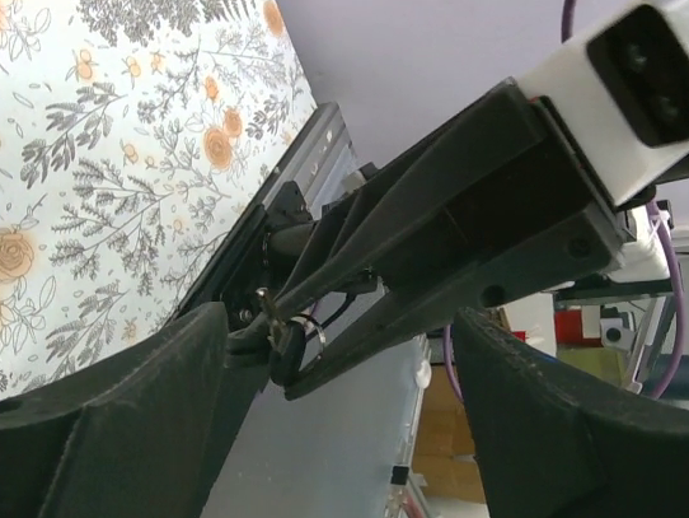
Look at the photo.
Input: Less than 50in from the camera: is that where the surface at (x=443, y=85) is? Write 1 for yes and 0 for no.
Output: 1
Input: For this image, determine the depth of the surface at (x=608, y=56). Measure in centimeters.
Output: Around 15.5cm
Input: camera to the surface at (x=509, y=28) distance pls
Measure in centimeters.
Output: Around 58.8cm
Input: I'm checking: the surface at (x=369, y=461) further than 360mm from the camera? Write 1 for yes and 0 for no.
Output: 1
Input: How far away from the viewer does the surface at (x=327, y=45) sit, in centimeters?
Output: Around 64.5cm
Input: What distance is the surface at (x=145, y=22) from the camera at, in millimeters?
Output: Around 393mm
